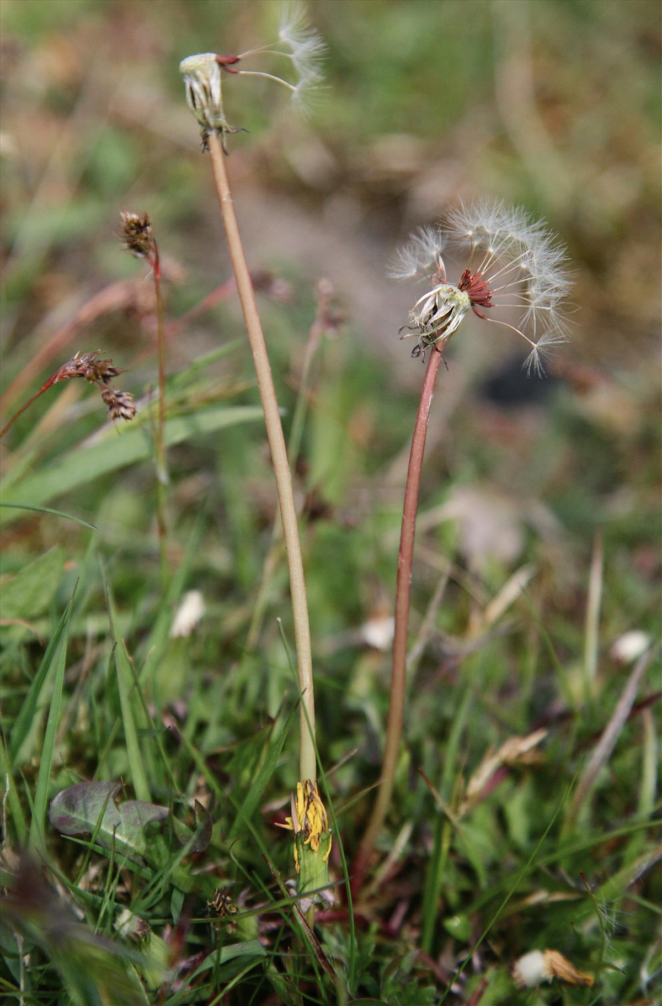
Depth to the blade of grass at (50,740), please.
Options: 200 mm | 364 mm
Answer: 200 mm
I'd like the real length of the reddish stalk at (401,623), please.
Options: 466 mm | 228 mm | 112 mm
Answer: 112 mm
What's the spatial distance between the dandelion stem at (278,460) and the reddish stalk at (401,623)?
Options: 42 mm | 90 mm | 191 mm | 20 mm
Answer: 42 mm
